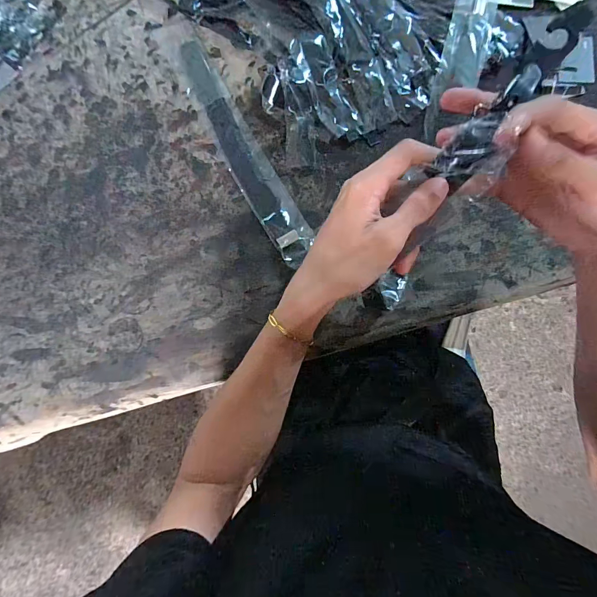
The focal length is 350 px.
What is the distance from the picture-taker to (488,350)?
3.653ft

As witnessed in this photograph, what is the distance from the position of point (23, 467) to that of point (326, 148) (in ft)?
4.991

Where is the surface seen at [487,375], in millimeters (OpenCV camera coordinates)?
(611, 242, 1114)

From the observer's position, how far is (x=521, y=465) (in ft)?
3.573

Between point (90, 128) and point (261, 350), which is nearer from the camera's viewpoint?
point (261, 350)

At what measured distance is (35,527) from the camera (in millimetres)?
1325

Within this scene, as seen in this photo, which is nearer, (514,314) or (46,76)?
(46,76)

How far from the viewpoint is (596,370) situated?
28.7cm

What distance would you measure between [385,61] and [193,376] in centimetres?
44.3

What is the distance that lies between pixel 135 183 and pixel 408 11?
0.403 metres

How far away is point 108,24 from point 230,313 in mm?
449

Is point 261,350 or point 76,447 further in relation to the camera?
point 76,447

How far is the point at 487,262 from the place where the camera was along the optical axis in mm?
397

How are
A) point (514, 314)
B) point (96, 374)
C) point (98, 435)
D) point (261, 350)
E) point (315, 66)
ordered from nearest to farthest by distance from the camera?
1. point (261, 350)
2. point (315, 66)
3. point (96, 374)
4. point (514, 314)
5. point (98, 435)

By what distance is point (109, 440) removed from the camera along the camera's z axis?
1.305m

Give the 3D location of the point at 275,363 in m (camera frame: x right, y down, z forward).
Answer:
(-0.017, 0.051, 0.297)

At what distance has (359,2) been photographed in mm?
384

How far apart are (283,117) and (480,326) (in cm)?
96.9

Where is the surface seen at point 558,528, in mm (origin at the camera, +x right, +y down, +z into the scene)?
(756, 660, 1025)

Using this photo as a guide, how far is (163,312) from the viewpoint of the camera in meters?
0.456

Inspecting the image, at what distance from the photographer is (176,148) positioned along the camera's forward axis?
0.464 meters

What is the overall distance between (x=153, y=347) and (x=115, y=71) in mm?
384

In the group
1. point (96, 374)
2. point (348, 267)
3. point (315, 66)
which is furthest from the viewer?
point (96, 374)
